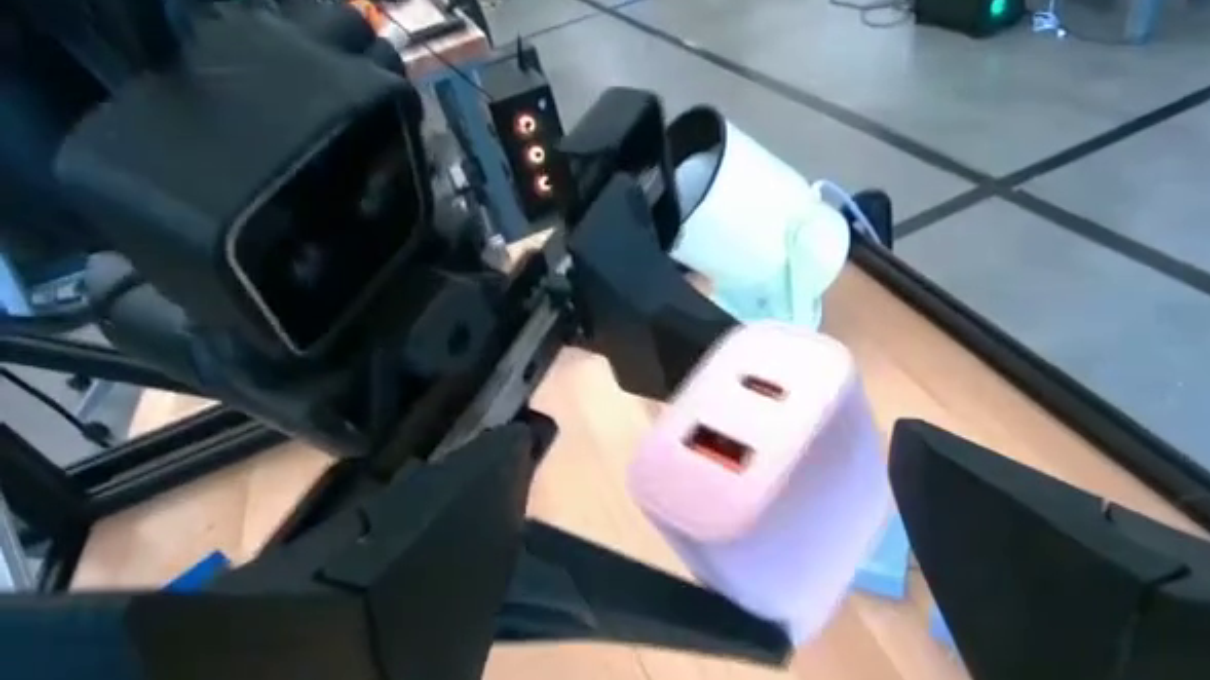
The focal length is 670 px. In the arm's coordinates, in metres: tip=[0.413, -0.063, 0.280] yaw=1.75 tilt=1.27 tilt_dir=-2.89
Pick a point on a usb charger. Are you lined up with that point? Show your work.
Usb charger: at (765, 475)
Spot straight below the gripper: (719, 450)
Gap right in the picture ≈ 0.007 m
Gap up in the picture ≈ -0.008 m
Picture right, in the arm's axes = (cos(yaw), sin(yaw)) = (cos(1.75), sin(1.75)) = (-0.178, 0.984)
Picture up, in the arm's axes = (-sin(yaw), cos(yaw)) = (-0.984, -0.178)
Move = gap right × picture right + gap up × picture up = 0.007 × (-0.178, 0.984) + (-0.008) × (-0.984, -0.178) = (0.007, 0.008) m
Target = tip + move = (0.413, -0.063) + (0.007, 0.008) = (0.420, -0.055) m
Length of the move = √(0.007² + 0.008²) = 0.011 m
Lined up (within 0.02 m)? 0.011 < 0.02, so yes
